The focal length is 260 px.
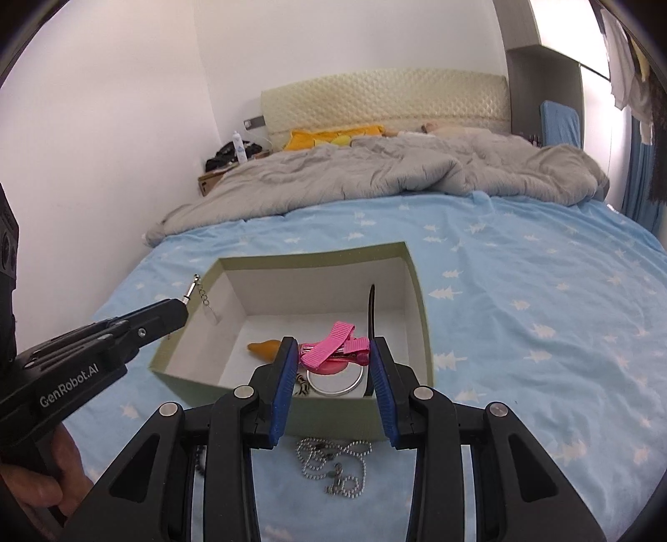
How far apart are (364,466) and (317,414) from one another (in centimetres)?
8.6

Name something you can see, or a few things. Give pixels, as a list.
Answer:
- box (420, 316)

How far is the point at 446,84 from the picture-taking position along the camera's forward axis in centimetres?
117.0

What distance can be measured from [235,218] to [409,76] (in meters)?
1.45

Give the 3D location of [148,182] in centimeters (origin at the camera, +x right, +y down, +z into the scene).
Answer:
(-100.5, -52.6, 107.8)

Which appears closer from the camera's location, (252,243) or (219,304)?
(219,304)

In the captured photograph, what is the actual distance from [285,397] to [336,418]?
10.3 cm

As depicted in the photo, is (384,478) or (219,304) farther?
(219,304)

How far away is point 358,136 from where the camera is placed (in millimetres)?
1170

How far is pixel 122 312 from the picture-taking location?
0.44 metres

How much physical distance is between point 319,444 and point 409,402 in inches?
7.24

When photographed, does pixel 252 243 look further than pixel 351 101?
No

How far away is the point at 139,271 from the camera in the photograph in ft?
1.96

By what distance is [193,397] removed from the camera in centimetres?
19.4

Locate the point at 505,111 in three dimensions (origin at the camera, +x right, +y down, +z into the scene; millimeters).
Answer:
(1189, -1134, 1162)

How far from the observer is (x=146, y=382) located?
0.944ft

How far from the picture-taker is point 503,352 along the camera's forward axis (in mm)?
246

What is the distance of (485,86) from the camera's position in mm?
1104
